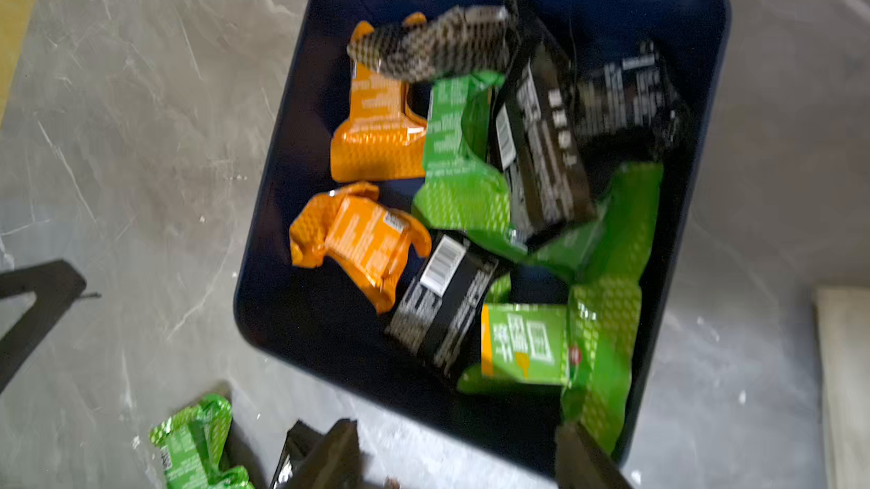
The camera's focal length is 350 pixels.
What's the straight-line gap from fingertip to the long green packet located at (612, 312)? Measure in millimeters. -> 92 millimeters
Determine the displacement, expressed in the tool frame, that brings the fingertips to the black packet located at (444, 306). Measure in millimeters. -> 5 millimeters left, 27 millimeters down and 90 millimeters forward
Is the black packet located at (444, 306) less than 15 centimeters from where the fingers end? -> yes
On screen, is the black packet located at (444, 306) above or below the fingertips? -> above
